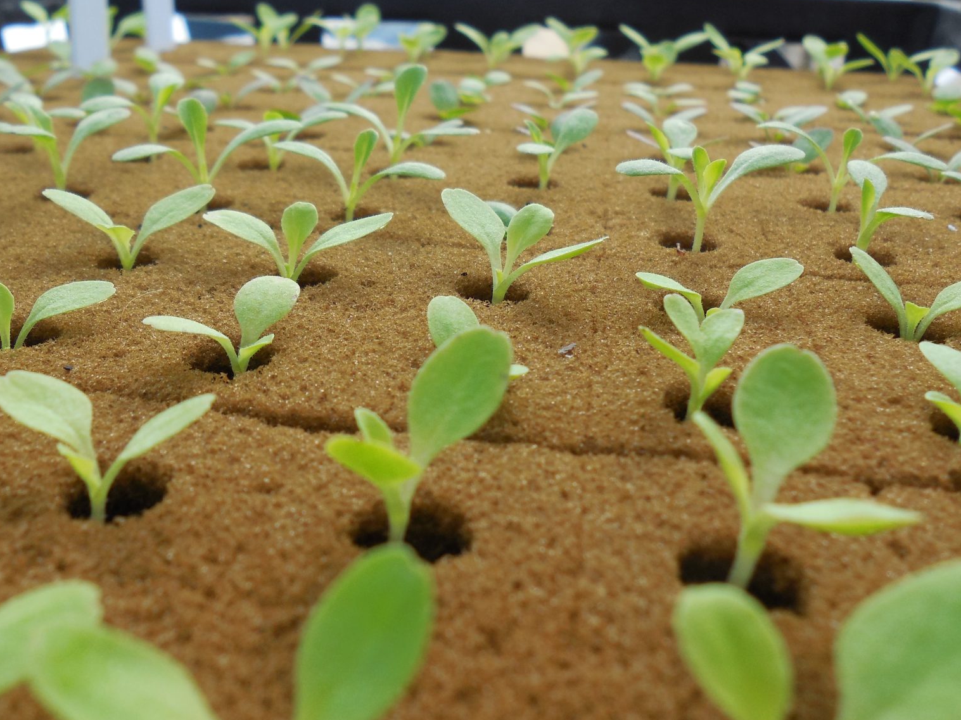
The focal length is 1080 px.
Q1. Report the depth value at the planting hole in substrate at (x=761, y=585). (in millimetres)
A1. Maybe 103 millimetres.

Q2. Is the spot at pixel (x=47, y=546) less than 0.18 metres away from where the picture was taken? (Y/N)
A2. Y

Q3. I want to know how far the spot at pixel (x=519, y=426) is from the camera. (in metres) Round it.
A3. About 0.12 metres.

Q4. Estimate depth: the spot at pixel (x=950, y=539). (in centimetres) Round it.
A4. Roughly 10 centimetres.

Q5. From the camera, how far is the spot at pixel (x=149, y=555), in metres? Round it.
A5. The spot at pixel (x=149, y=555) sits about 0.10 metres away.

